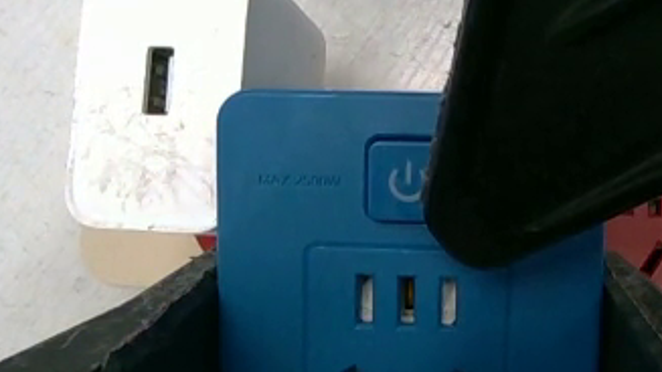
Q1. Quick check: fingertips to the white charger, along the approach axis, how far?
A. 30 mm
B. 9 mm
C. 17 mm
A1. A

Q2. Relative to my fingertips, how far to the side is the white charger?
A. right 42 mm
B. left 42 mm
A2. B

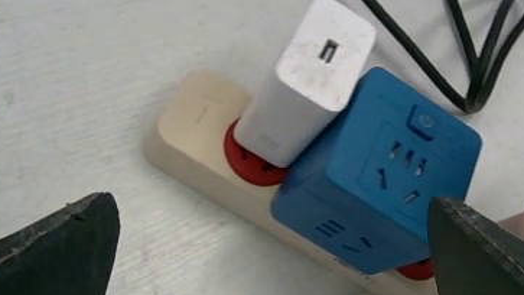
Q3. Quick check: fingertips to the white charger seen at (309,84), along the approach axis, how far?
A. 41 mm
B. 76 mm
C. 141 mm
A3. B

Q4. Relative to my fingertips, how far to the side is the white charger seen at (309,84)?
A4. right 12 mm

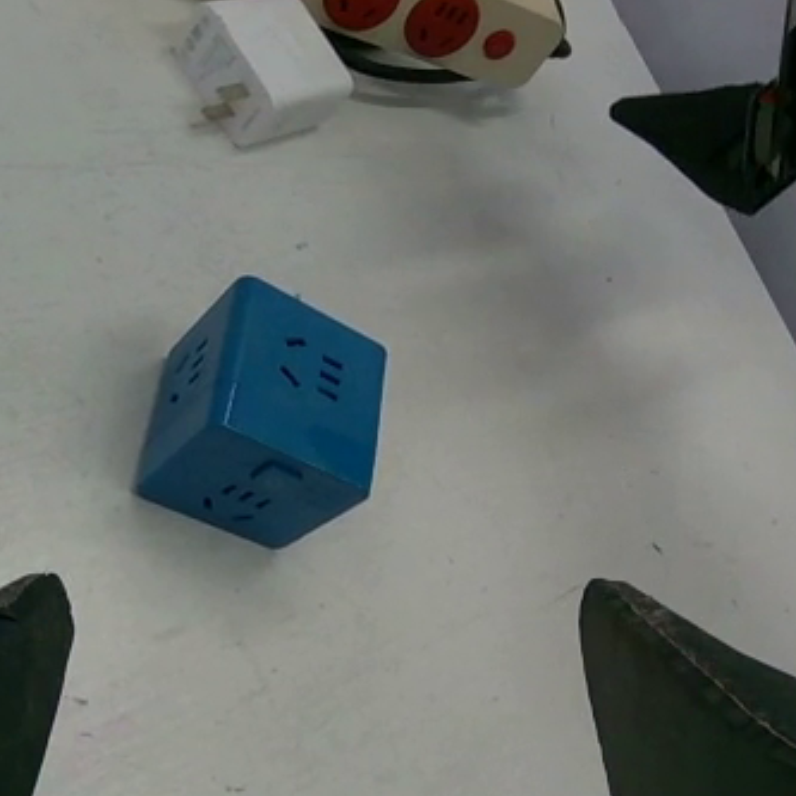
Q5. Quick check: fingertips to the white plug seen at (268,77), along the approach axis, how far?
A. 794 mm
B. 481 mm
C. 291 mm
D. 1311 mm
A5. C

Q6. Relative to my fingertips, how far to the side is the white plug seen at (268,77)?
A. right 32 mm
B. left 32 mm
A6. B

